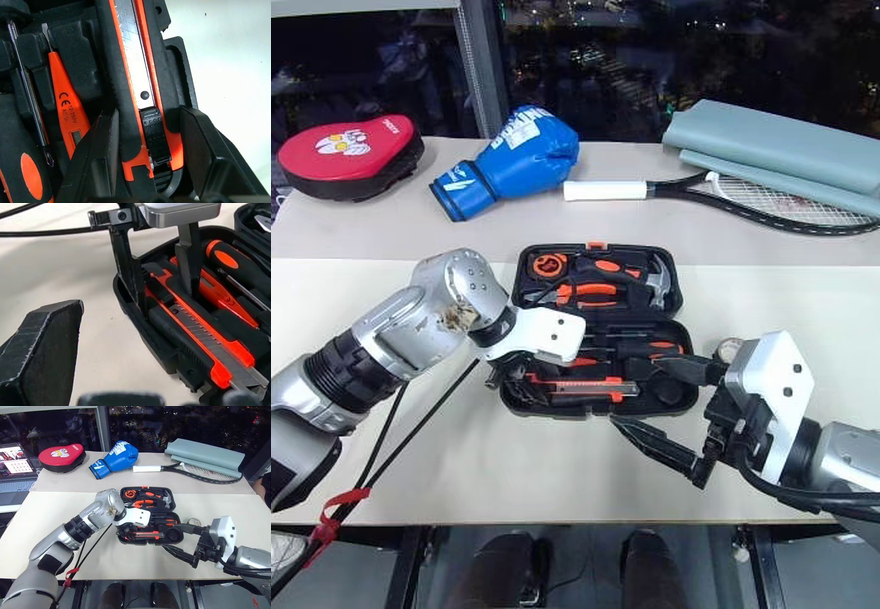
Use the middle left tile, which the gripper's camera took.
(1) Estimate the camera's range to the point at (x=57, y=252).
a) 4.2 in
b) 24.4 in
c) 7.6 in
d) 13.6 in
Solution: d) 13.6 in
(2) camera to the orange-and-black screwdriver near (x=231, y=264) distance pls
a) 10.9 in
b) 7.5 in
Solution: a) 10.9 in
(3) Which object lies further away from the lens, the point at (x=119, y=266) or the point at (x=23, y=281)?
a) the point at (x=119, y=266)
b) the point at (x=23, y=281)
Solution: b) the point at (x=23, y=281)
(4) Depth estimate for the point at (x=75, y=268), please.
a) 25.9 in
b) 52.4 in
c) 12.8 in
Solution: c) 12.8 in
(5) What's the distance to the point at (x=192, y=206) from the camera position?
a) 25.6 in
b) 6.0 in
c) 12.4 in
Solution: b) 6.0 in
(6) camera to the point at (x=30, y=300) distance pls
a) 12.1 in
b) 6.6 in
c) 3.6 in
Solution: a) 12.1 in
(7) Check whether the distance from the camera to the point at (x=185, y=283) exceeds 4.1 in.
a) Yes
b) No
Solution: a) Yes
